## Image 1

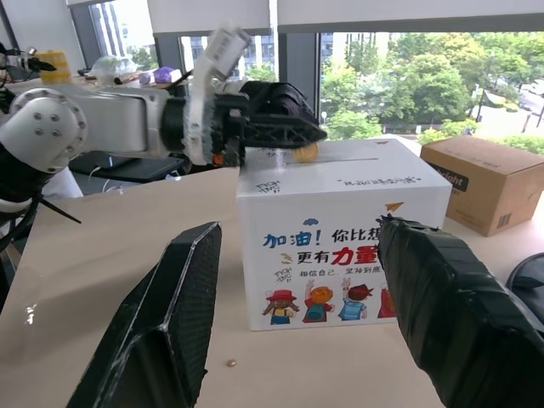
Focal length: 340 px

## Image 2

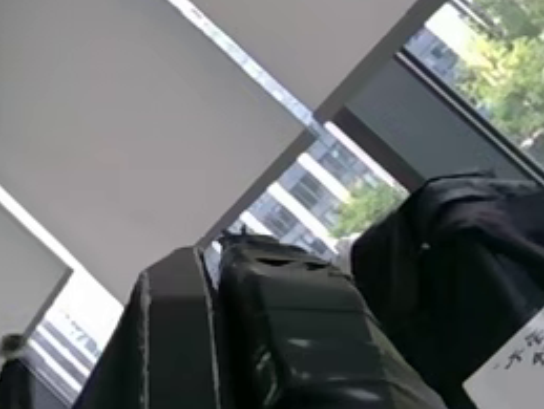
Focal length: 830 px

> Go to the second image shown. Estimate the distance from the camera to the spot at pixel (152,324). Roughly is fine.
7 centimeters
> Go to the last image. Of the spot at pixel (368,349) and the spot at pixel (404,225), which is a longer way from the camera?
the spot at pixel (404,225)
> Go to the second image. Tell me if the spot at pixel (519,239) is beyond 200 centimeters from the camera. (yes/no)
no
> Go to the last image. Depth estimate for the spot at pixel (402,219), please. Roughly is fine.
98 centimeters
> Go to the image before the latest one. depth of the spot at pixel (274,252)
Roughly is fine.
28 centimeters
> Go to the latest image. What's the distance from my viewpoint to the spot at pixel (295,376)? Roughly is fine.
6 centimeters
